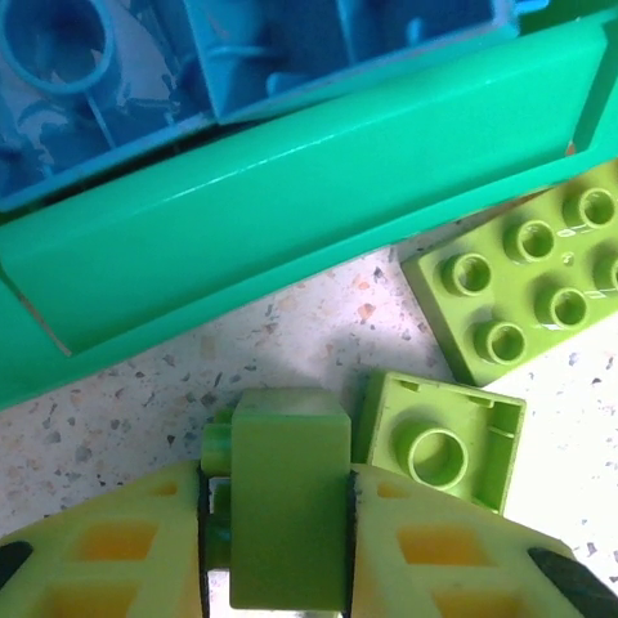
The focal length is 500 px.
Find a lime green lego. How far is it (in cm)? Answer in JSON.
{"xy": [448, 437], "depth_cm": 10.5}
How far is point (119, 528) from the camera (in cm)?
7.0
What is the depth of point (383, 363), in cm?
11.5
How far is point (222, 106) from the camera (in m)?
0.061
